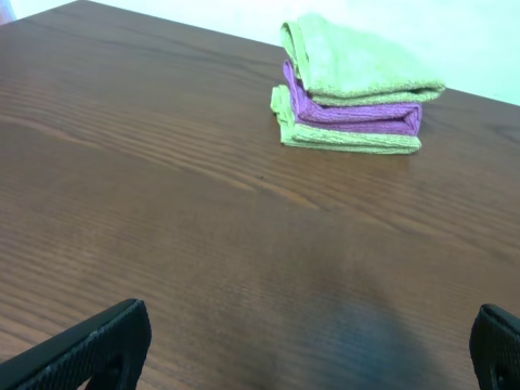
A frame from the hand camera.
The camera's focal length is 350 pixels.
Would the gripper fingertips overshoot the purple cloth at <393, 118> given a forward move of 20 cm? Yes or no?
no

The gripper should back off from the purple cloth at <393, 118>; which way should it move sideways?
left

Camera stays still; the green cloth at <356, 70> moves. Right or left to be horizontally centred?
left

